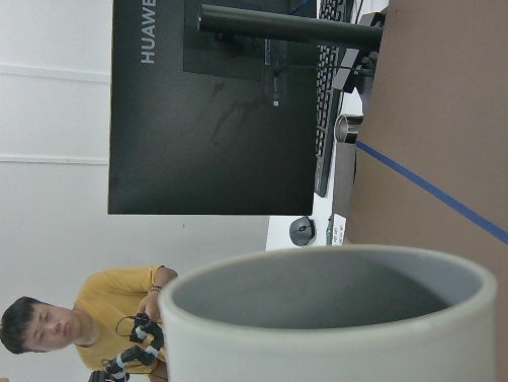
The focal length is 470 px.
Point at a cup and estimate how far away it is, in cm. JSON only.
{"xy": [348, 342], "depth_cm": 10.1}
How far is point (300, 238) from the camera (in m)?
1.15
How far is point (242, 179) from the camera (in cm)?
72.1
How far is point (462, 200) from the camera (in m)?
0.47
